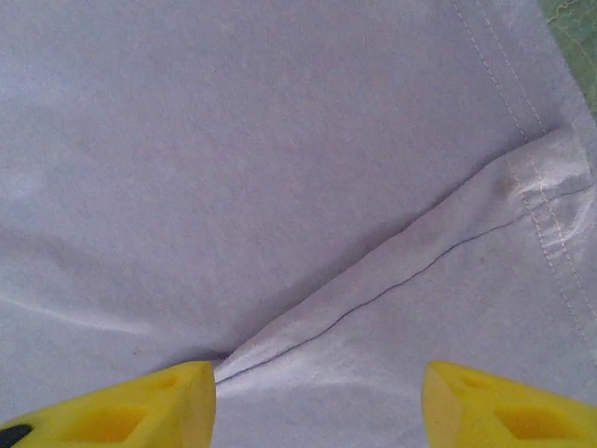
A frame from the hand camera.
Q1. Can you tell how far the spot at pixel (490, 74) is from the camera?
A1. 13.8 cm.

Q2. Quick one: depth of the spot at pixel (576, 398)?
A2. 16.6 cm.

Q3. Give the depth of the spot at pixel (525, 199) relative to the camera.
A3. 14.8 cm.

